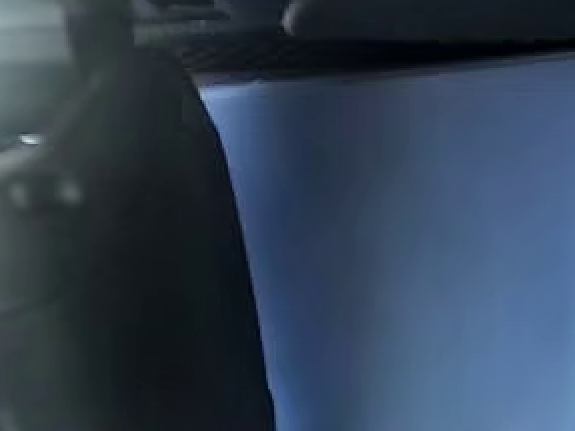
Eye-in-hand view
distance from the cover at (533, 341) to the surface at (301, 257) ... 41 mm
the cover at (533, 341) camera depth ... 92 mm
proximity winner the surface at (301, 257) vs the surface at (155, 81) ... The surface at (155, 81)
sensor-to-surface at (377, 163) distance ... 81 mm
farther from lens, the surface at (457, 361) or the surface at (11, 21) ... The surface at (457, 361)
distance camera to the surface at (513, 49) ... 77 mm
camera-to-surface at (485, 245) distance ... 88 mm
Euclidean the surface at (155, 81)–the surface at (457, 361) ... 66 mm
